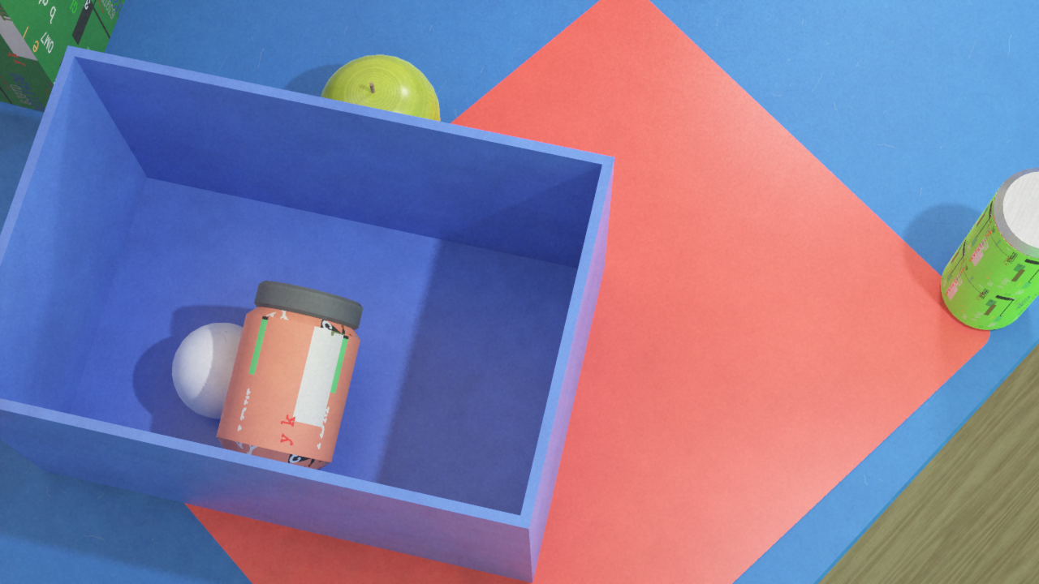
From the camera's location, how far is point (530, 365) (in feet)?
3.23

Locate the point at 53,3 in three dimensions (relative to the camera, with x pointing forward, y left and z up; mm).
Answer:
(968, 278, 172)

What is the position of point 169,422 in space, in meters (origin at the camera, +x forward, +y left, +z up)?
(0.978, 0.211, -0.079)

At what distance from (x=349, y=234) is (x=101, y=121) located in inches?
6.64

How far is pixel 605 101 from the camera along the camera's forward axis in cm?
104.4

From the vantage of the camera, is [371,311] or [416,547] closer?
[416,547]

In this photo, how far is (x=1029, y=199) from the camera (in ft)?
2.87

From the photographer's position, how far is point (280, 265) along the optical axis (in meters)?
1.01

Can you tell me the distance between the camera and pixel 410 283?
1004mm

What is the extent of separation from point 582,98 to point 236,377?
29.9cm

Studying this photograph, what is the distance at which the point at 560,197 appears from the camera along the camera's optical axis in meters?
0.90

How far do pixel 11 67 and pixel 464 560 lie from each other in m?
0.41

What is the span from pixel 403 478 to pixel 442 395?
0.06 meters

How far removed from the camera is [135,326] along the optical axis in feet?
3.27

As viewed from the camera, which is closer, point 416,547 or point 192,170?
point 416,547

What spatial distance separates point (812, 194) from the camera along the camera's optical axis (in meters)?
1.02

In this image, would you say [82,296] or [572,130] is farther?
[572,130]
